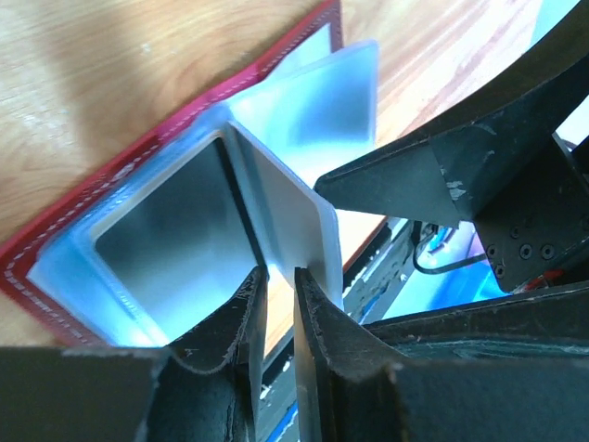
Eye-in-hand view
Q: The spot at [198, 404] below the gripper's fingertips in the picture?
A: yes
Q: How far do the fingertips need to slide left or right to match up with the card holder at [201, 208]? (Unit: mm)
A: 27 mm left
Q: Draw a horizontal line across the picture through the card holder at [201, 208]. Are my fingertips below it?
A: yes
